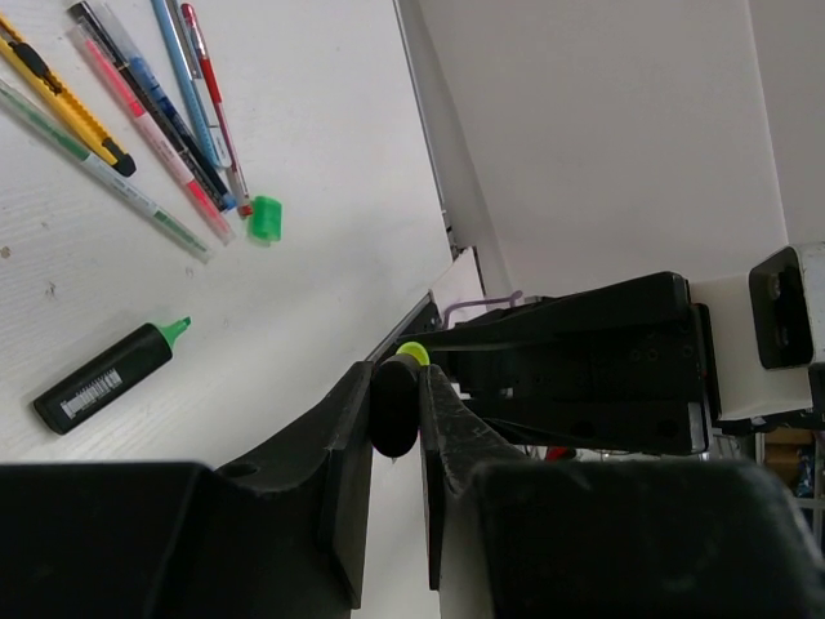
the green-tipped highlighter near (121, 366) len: 0.10 m
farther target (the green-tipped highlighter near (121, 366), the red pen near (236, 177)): The red pen
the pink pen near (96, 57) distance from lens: 0.29 m
